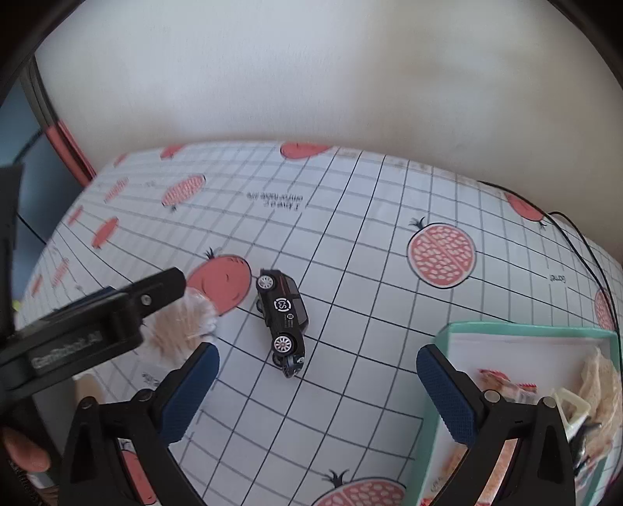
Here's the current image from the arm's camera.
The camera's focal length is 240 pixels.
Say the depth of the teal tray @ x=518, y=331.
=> 4.7 inches
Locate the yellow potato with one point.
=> There isn't a yellow potato in this view.
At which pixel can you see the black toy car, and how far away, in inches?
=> x=282, y=318, 5.6 inches
